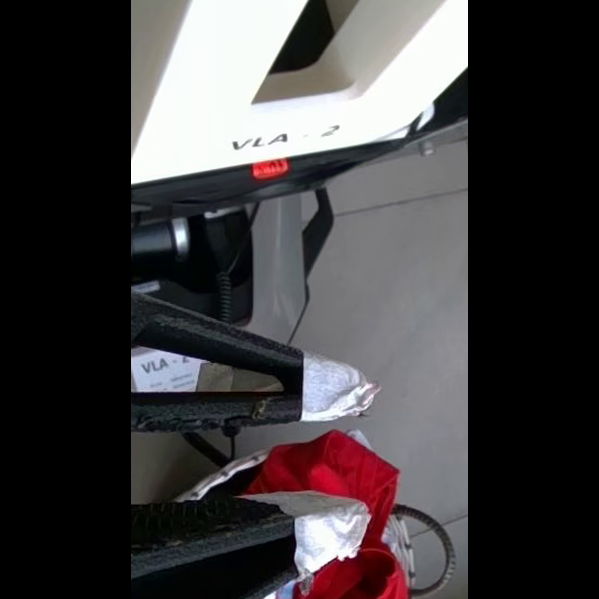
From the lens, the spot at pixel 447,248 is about 141.1 cm away.
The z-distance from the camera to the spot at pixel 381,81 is 37.5 cm.
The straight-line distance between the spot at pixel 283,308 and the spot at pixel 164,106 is 70.7 cm.
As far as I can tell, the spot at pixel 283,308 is 102.4 cm from the camera.
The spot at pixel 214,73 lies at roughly 30.6 cm from the camera.
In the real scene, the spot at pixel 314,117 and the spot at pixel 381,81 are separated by 4.1 cm, point to point.
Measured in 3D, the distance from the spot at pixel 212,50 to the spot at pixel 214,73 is 2.0 cm.
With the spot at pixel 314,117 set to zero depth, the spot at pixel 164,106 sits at -7.0 cm.
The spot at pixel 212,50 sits 28.6 cm from the camera.
